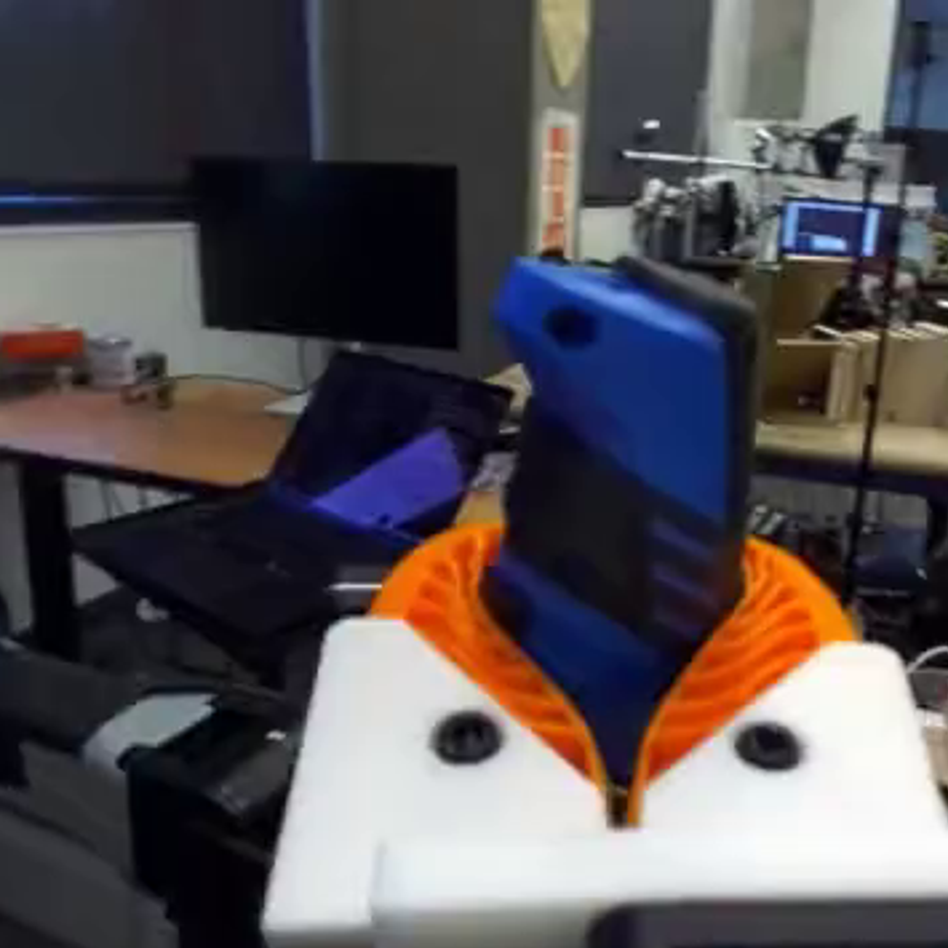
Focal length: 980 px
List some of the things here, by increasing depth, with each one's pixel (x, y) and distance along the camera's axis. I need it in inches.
- black laptop: [383, 455]; 45.5 in
- black monitor: [335, 252]; 76.2 in
- wooden box: [794, 372]; 92.6 in
- wooden box: [797, 297]; 96.7 in
- black monitor: [821, 228]; 144.4 in

